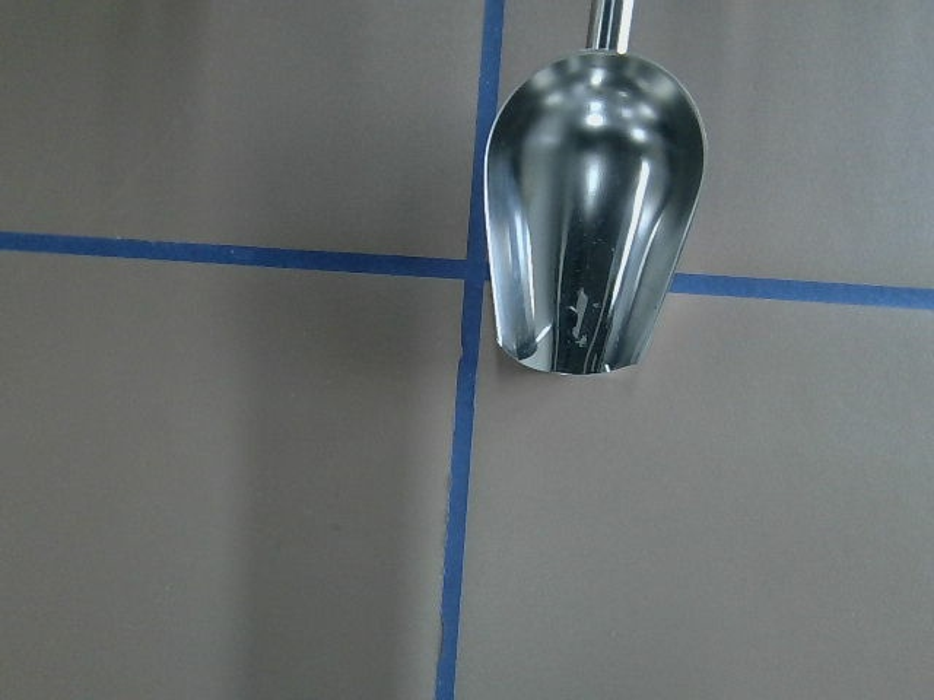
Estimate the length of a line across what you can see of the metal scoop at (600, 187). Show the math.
Physical size: about 9.9 cm
Edges: (483, 187), (699, 187)
Apparent size = 699 - 483 = 216 px
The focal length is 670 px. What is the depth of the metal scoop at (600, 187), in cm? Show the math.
Depth = focal length * physical size / apparent size = 670 * 9.9 / 216 = 30.7 cm
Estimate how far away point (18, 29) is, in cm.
35.5
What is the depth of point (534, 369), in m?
0.346
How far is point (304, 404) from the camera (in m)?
0.353
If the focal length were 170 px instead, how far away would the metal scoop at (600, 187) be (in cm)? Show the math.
Depth = focal length * physical size / apparent size = 170 * 9.9 / 216 = 7.8 cm
